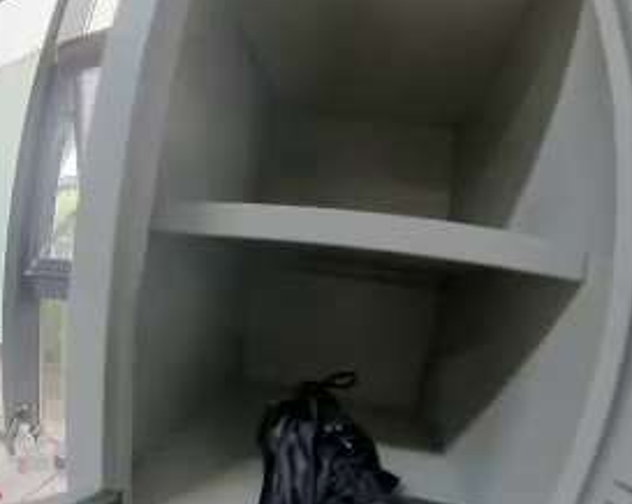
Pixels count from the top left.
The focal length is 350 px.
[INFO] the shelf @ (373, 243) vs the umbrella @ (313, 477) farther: The shelf.
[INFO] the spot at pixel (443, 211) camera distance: 0.562 metres.
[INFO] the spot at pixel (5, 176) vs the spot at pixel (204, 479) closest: The spot at pixel (204, 479).
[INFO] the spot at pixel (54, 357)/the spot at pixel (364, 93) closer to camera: The spot at pixel (364, 93).
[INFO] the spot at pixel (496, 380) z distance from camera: 0.287 metres.
